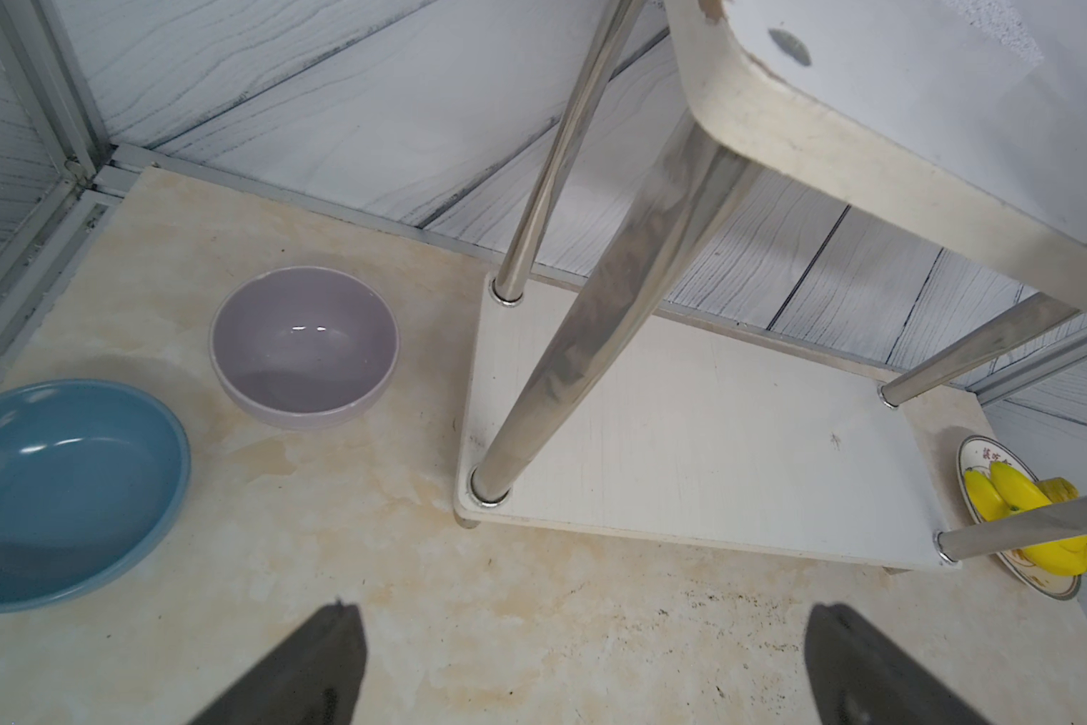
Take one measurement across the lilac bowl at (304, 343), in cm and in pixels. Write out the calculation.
Physical size ≈ 11.6 cm
Edges: (286, 267), (323, 426)
Apparent size = √((323 - 286)² + (426 - 267)²) = 163 px
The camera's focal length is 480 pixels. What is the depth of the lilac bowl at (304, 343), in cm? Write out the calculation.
Depth = focal length × physical size / apparent size = 480 × 11.6 / 163 = 34.2 cm
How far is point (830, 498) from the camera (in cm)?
43.7
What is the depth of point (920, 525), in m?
0.467
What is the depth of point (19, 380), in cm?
30.0
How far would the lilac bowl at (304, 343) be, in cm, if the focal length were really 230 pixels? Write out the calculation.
Depth = focal length × physical size / apparent size = 230 × 11.6 / 163 = 16.4 cm
